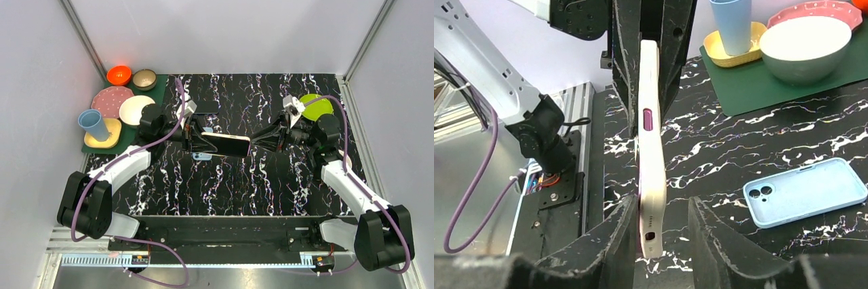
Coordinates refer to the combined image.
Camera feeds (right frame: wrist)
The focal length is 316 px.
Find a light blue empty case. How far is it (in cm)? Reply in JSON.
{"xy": [804, 193], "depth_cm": 43.6}
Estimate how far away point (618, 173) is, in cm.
57.4
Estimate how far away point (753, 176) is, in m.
0.48
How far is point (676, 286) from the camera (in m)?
0.40
